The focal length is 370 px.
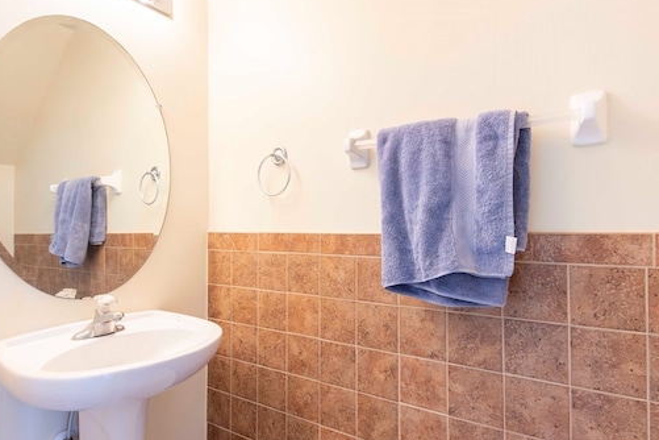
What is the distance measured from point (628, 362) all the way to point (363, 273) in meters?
0.67

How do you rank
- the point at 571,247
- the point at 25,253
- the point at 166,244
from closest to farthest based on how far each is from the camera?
1. the point at 571,247
2. the point at 25,253
3. the point at 166,244

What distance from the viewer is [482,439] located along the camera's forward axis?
95cm

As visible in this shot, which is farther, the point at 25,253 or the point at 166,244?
the point at 166,244

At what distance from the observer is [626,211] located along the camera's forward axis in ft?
2.73

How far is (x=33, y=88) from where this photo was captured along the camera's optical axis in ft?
3.73

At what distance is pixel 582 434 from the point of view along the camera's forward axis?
839 millimetres

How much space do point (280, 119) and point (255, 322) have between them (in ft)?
2.54

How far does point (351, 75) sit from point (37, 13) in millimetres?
971

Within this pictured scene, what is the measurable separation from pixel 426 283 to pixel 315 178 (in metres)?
0.54

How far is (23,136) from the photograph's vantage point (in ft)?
3.62

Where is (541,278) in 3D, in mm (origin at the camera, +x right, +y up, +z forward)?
(516, -145, 903)

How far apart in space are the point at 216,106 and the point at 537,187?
4.18 ft

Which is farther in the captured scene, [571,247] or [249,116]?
[249,116]

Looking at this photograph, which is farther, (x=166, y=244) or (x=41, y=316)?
(x=166, y=244)

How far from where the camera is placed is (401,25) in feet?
3.76

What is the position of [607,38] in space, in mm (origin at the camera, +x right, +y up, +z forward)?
(629, 407, 874)

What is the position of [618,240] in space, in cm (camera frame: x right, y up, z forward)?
(64, -5, 83)

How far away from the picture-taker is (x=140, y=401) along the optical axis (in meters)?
1.05

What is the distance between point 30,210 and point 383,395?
1.20 meters

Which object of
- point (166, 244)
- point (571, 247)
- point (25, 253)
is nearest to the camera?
point (571, 247)

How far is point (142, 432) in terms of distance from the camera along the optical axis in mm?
1078

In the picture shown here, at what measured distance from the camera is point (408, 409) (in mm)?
1057
